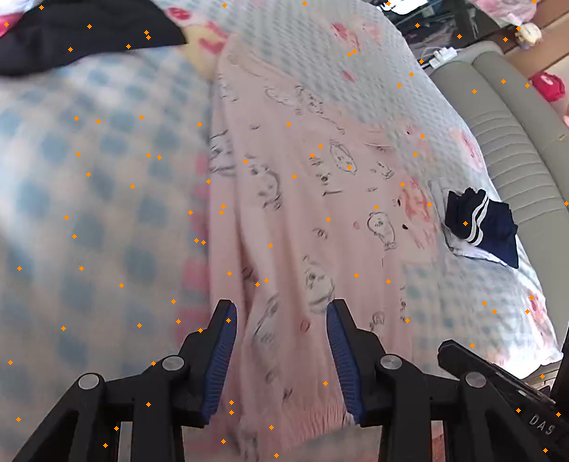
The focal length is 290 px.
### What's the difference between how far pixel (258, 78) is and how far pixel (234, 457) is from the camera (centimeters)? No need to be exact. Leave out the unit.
17

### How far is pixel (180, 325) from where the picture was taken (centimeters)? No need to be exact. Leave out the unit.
13

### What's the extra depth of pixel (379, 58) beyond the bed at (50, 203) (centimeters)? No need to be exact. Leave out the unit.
69

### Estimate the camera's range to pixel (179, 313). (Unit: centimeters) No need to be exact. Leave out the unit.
13

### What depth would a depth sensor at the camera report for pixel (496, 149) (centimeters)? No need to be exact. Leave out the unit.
90

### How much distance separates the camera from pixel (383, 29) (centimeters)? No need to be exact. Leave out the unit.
91

